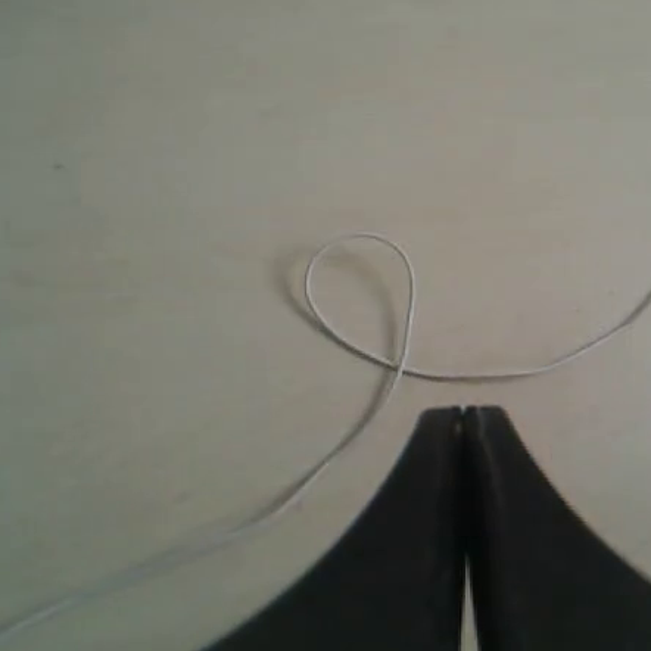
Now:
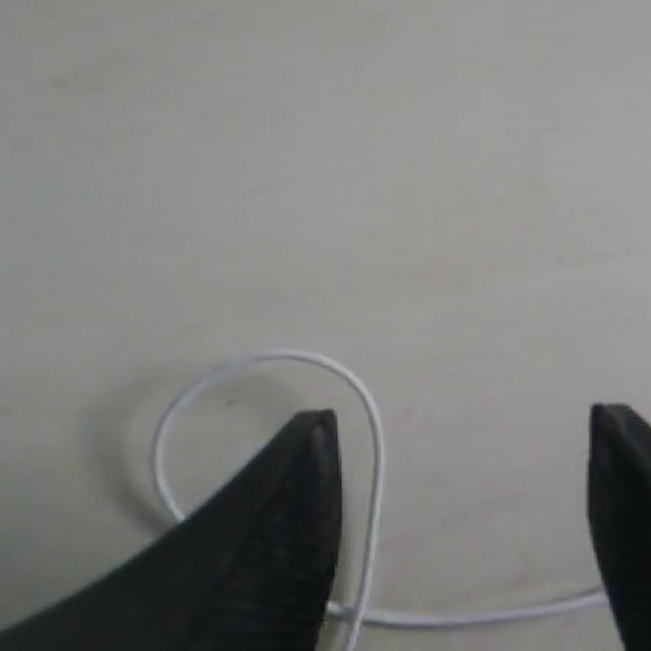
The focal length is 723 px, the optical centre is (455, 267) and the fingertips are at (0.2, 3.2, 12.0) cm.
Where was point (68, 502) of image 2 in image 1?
[265, 302]
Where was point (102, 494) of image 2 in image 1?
[280, 299]
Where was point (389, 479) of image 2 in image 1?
[418, 302]
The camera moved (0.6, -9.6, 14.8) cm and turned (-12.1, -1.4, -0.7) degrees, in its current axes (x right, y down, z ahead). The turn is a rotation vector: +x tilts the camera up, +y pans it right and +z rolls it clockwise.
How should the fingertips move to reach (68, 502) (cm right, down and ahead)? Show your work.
In image 1: (265, 302)
Lens distortion: small
Corrected for the turn = (265, 302) rotated by (12.1, 1.4, 0.7) degrees = (282, 146)
Parallax in y = 146 - 502 = -356 px
Pixels from centre = 146 - 267 = -121 px
Depth = (focal length * move down - pixels from centre * move ahead) / parallax = (723 * (-9.6) - (-121) * 14.8) / (-356) = (-6940.8 - (-1790.8)) / (-356) = -5150 / (-356) = 14.5 cm
Right of the camera = (x - centre x) * depth / focal length = (68 - 455) * 14.5 / 723 = -7.8 cm
Down from the camera = (y - centre y) * depth / focal length = (502 - 267) * 14.5 / 723 = 4.7 cm
From the fingertips = (right, down, depth) - fingertips = (-7.8, 4.7, 14.5) - (0.2, 3.2, 12.0) = (-8.0, 1.5, 2.5) cm
Between the fingers? no
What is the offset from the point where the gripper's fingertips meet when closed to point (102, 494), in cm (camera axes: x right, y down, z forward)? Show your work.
In image 1: (280, 299)
Lens distortion: small
Corrected for the turn = (280, 299) rotated by (12.1, 1.4, 0.7) degrees = (297, 143)
Parallax in y = 143 - 494 = -351 px
Pixels from centre = 143 - 267 = -124 px
Depth = (focal length * move down - pixels from centre * move ahead) / parallax = (723 * (-9.6) - (-124) * 14.8) / (-351) = (-6940.8 - (-1835.2)) / (-351) = -5105.6 / (-351) = 14.5 cm
Right of the camera = (x - centre x) * depth / focal length = (102 - 455) * 14.5 / 723 = -7.1 cm
Down from the camera = (y - centre y) * depth / focal length = (494 - 267) * 14.5 / 723 = 4.6 cm
From the fingertips = (right, down, depth) - fingertips = (-7.1, 4.6, 14.5) - (0.2, 3.2, 12.0) = (-7.3, 1.4, 2.5) cm
Between the fingers? no
